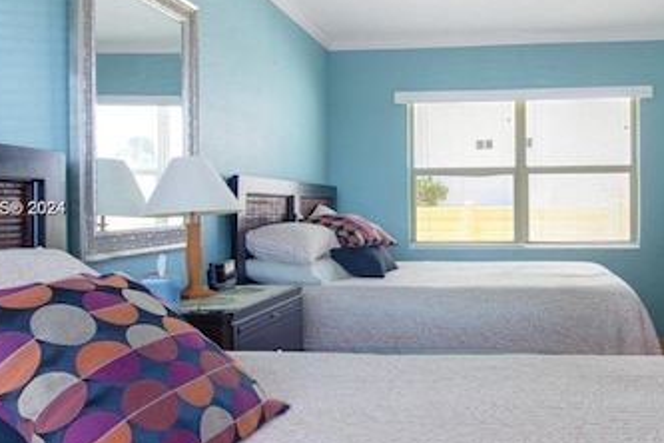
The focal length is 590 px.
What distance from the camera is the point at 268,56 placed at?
376 cm

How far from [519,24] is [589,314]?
2480mm

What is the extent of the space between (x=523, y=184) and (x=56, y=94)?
143 inches

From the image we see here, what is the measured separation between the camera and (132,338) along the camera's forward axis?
1102 millimetres

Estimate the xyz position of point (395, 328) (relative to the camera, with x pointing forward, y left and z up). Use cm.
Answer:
(294, -33, -53)

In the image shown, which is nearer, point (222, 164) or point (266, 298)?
point (266, 298)

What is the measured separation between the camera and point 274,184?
11.9 feet

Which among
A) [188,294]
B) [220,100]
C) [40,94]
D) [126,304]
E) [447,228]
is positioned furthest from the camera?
[447,228]

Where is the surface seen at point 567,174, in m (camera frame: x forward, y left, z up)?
(4.64, -1.96, 0.39)

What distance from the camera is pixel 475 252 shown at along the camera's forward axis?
4776 mm

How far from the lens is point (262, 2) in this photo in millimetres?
3657

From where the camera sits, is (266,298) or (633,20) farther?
(633,20)

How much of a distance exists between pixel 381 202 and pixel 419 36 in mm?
1386

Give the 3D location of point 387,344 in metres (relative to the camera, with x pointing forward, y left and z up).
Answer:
(2.94, -0.29, -0.61)

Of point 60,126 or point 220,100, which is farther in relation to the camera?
point 220,100

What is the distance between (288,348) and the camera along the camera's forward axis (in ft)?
9.08

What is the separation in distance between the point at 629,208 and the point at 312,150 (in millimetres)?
2591

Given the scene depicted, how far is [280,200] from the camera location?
3.82 metres

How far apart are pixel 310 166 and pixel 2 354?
3.68m

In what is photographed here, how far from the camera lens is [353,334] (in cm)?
299

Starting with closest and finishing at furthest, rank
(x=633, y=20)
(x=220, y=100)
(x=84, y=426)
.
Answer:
(x=84, y=426)
(x=220, y=100)
(x=633, y=20)

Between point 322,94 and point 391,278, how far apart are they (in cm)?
200

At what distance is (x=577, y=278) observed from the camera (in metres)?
3.18
